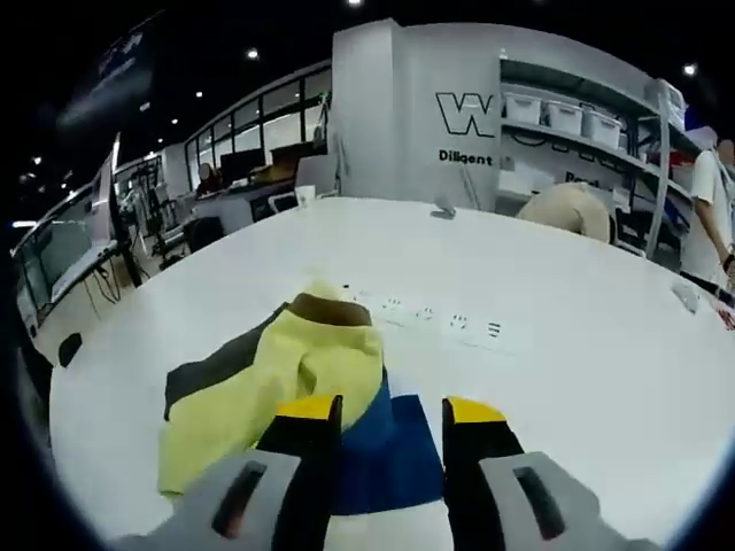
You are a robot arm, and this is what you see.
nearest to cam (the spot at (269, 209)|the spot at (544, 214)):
spot at (544, 214)
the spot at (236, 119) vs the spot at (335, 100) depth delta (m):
1.38
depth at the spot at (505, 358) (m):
0.22
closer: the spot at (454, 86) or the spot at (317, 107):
spot at (454, 86)
